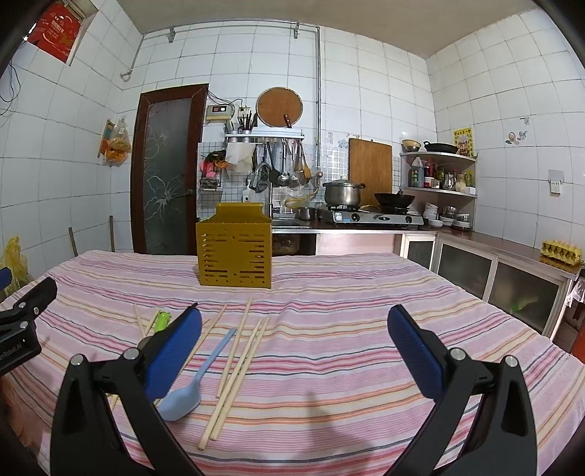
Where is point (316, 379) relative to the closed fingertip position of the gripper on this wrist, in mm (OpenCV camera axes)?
(23, 108, 74)

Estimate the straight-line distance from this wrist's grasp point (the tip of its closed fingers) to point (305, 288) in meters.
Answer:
0.311

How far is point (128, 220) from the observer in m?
1.557

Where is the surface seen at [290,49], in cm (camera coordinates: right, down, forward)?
(-2.6, -170.4, 147.9)

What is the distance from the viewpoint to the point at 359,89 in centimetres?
165.7

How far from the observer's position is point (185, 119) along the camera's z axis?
1.491 meters

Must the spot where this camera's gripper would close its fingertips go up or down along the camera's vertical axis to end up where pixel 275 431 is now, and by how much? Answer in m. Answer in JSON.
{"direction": "down", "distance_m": 0.121}

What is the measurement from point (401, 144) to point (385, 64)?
91.2cm

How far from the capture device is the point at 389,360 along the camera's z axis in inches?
8.71

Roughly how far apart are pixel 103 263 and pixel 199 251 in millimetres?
343

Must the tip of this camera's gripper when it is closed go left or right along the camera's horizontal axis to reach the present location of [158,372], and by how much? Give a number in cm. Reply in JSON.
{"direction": "left", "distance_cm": 5.0}

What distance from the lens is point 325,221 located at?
1490 mm

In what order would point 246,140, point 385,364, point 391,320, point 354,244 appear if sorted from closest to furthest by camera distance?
point 391,320
point 385,364
point 354,244
point 246,140

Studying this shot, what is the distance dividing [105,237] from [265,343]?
195.7 centimetres

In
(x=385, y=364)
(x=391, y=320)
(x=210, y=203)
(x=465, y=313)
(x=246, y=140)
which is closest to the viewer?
(x=391, y=320)

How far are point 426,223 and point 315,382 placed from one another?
1920mm

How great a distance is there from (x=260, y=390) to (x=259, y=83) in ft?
6.484

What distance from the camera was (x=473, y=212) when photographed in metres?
1.499

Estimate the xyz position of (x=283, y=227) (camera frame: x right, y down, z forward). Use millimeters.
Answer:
(-51, -68, 1228)

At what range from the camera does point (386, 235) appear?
1378 mm

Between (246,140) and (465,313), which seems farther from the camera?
(246,140)

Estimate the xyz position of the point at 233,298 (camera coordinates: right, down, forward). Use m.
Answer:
(-0.107, 0.103, 0.380)

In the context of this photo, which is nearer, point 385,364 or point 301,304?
point 385,364

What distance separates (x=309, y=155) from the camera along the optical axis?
169.2 centimetres

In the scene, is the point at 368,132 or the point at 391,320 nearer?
the point at 391,320

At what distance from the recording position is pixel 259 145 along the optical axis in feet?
5.146

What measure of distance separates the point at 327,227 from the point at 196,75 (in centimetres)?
168.0
